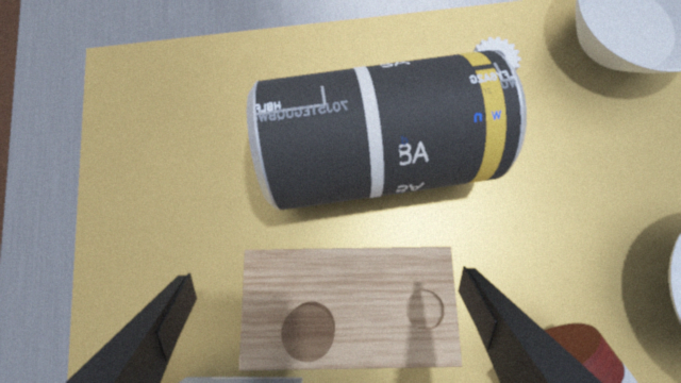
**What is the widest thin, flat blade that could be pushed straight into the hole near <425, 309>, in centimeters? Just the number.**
2.1

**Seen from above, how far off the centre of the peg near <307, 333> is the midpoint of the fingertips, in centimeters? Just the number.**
2.7

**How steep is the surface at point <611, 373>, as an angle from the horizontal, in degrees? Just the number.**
20

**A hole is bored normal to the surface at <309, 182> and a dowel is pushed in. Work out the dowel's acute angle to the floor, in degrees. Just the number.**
36

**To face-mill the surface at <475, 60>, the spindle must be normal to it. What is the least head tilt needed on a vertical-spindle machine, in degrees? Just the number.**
32

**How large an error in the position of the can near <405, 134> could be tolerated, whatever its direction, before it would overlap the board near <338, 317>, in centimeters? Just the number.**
2.4

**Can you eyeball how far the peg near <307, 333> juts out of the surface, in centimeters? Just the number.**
1.7

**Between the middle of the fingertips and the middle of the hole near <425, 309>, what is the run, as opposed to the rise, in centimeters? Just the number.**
5.2

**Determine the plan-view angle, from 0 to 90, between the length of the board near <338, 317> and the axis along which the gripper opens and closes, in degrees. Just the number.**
0

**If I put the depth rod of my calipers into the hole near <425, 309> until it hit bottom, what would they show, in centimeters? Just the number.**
0.4

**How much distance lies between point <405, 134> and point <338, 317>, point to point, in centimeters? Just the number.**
10.2

